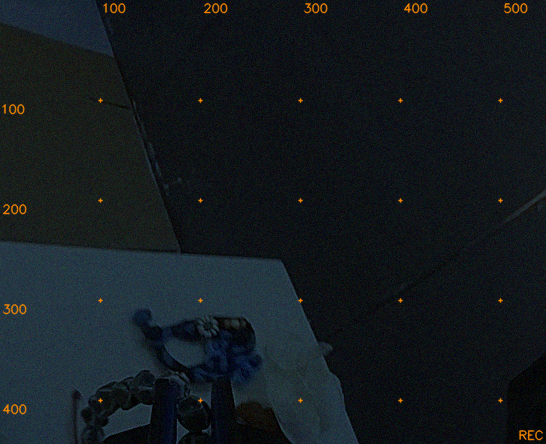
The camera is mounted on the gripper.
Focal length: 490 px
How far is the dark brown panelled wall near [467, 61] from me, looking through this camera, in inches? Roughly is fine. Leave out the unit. 28
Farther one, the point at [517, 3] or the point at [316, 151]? point at [316, 151]
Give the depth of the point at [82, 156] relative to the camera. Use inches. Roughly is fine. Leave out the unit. 39
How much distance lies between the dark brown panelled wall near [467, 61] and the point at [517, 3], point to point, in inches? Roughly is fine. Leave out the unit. 5
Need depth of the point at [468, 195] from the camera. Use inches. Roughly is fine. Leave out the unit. 27
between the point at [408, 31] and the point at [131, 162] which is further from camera point at [131, 162]
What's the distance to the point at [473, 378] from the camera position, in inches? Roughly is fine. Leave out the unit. 25
